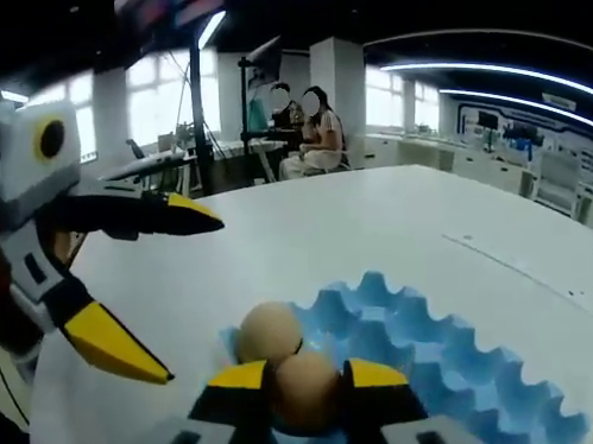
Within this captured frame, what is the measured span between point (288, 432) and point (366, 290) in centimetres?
14.0

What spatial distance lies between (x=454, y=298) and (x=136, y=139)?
14.581 feet

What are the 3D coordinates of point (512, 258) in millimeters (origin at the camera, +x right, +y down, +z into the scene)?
(322, 45, 266)

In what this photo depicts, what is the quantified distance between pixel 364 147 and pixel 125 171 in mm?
3283

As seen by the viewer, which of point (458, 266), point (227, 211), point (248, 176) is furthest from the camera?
point (248, 176)

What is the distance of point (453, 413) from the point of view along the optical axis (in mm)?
84

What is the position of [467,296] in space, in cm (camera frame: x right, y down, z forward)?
(18.1, 7.5, 20.9)

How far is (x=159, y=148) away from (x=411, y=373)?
3.212 metres

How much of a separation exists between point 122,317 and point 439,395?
281 millimetres

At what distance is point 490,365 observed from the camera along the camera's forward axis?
0.106 meters

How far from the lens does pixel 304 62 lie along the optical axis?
426.6 centimetres

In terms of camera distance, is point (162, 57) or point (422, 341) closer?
point (422, 341)

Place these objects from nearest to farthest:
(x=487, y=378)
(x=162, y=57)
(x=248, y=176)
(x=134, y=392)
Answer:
(x=487, y=378), (x=134, y=392), (x=248, y=176), (x=162, y=57)

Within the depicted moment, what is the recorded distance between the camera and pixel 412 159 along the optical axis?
9.596ft

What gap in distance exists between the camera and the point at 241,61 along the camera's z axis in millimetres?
1519

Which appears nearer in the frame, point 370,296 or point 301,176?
point 370,296

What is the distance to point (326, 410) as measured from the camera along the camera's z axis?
0.309 ft

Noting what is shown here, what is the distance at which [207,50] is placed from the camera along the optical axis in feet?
11.392

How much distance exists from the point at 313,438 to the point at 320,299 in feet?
0.378

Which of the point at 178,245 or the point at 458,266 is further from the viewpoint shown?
the point at 178,245

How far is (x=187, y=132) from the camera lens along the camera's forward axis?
2.754m

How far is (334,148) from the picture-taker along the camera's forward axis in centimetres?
210.2

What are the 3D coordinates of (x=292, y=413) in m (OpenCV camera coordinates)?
(-0.003, 0.091, 0.093)
